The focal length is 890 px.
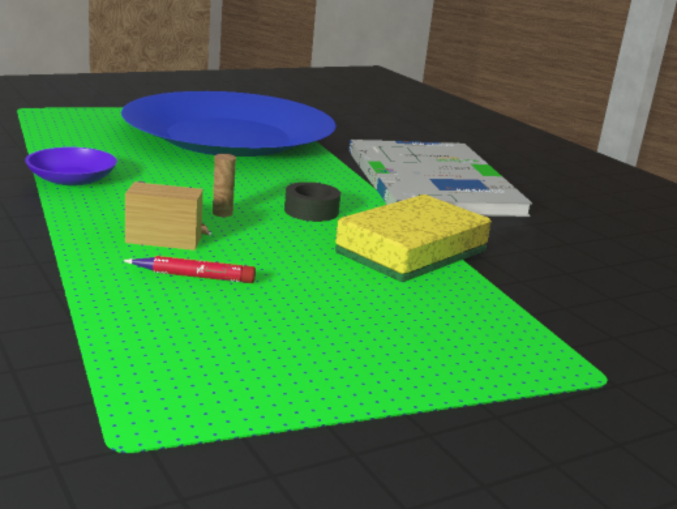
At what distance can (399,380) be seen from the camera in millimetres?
522

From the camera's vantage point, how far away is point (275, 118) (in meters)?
1.014

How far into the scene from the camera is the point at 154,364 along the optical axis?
0.510 metres

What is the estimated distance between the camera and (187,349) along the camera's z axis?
1.739 feet

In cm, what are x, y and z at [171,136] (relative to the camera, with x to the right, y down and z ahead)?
(-17.5, -12.4, 92.6)

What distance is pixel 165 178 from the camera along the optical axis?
32.06 inches

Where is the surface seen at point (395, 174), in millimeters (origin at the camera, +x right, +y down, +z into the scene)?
(54, -76, 849)

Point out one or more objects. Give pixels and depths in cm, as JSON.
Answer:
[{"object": "book", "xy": [437, 175], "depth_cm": 85.8}, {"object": "plate", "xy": [228, 122], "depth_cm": 100.0}, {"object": "cylinder", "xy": [223, 184], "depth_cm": 72.6}, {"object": "marker", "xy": [197, 268], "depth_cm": 61.7}]

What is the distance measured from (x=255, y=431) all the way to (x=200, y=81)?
0.819 meters

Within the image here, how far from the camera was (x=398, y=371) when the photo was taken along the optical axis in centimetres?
53.2

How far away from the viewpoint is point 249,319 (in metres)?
0.574

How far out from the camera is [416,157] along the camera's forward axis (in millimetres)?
909
